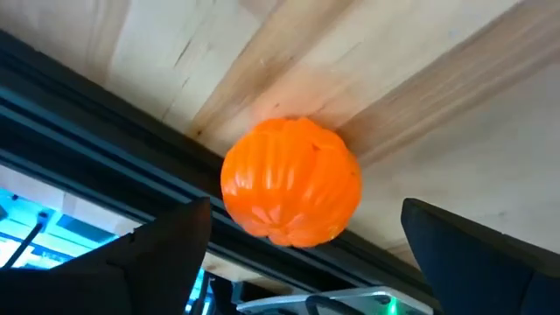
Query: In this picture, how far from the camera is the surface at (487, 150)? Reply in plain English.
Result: From where the picture was taken, the surface at (487, 150) is about 105 millimeters away.
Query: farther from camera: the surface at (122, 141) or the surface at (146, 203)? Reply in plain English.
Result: Between the surface at (122, 141) and the surface at (146, 203), the one lying at greater depth is the surface at (146, 203).
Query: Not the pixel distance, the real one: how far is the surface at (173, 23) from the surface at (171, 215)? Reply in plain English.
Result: distance from the surface at (173, 23) to the surface at (171, 215) is roughly 62 millimeters
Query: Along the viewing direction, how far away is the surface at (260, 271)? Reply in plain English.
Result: The camera is separated from the surface at (260, 271) by 196 millimeters.
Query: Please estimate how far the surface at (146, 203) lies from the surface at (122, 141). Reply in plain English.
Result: The vector from the surface at (146, 203) to the surface at (122, 141) has a length of 56 millimeters.
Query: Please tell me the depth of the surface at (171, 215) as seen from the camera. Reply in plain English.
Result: The camera depth at the surface at (171, 215) is 87 millimeters.
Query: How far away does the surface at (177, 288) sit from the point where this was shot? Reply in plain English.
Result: The z-distance from the camera to the surface at (177, 288) is 79 millimeters.
